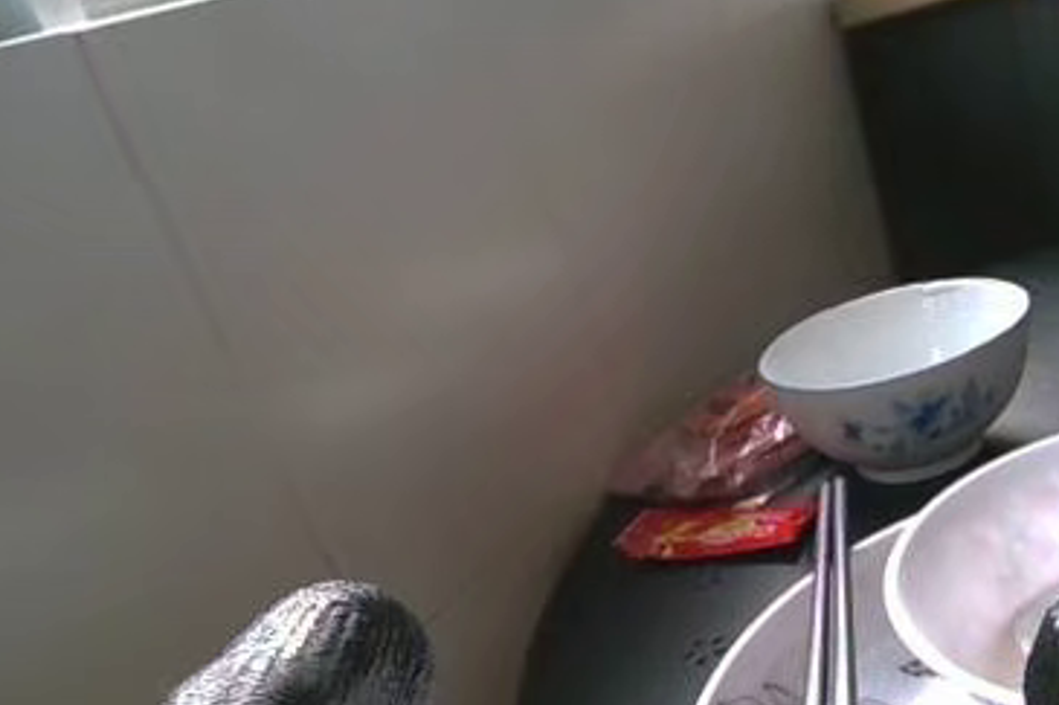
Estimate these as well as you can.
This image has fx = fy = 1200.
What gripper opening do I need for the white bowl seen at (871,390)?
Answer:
The real width of the white bowl seen at (871,390) is roughly 4 inches.
